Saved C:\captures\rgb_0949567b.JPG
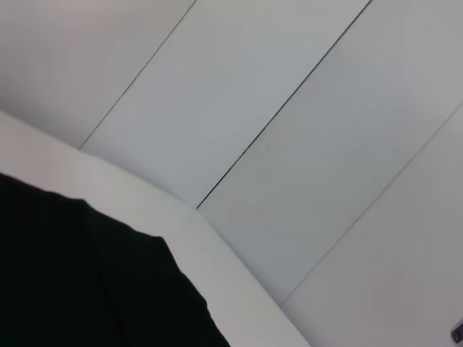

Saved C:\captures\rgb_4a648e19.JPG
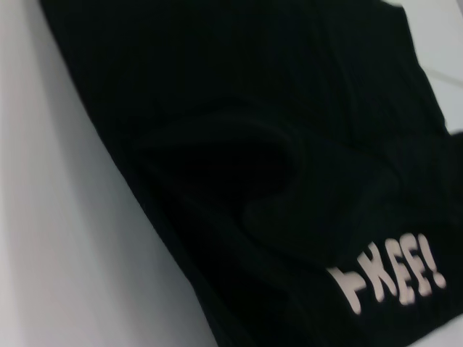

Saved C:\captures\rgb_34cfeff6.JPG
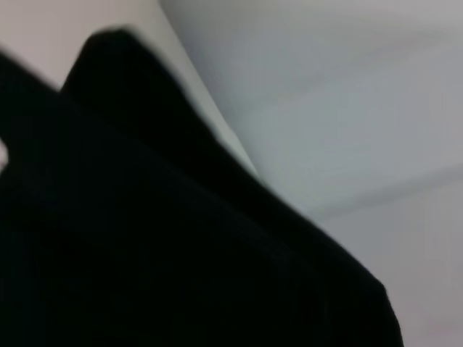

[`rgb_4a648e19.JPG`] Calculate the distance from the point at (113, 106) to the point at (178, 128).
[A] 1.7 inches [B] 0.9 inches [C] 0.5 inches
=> A
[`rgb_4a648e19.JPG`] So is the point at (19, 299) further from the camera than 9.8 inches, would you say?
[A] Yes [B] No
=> B
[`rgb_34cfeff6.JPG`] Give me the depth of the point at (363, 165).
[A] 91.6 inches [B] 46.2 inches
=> B
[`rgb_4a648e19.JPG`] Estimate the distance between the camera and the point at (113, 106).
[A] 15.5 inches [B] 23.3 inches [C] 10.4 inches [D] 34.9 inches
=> C
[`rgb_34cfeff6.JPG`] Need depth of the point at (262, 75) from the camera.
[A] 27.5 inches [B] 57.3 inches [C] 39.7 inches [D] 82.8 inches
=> C
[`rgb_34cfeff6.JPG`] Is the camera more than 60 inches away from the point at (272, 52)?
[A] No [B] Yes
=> A
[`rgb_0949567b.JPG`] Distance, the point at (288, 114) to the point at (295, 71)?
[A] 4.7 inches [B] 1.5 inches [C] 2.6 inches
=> A
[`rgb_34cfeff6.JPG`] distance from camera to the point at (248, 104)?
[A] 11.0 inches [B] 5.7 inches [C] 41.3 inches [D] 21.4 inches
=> C
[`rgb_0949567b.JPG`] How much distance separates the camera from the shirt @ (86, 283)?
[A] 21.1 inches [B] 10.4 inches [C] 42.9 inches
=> A
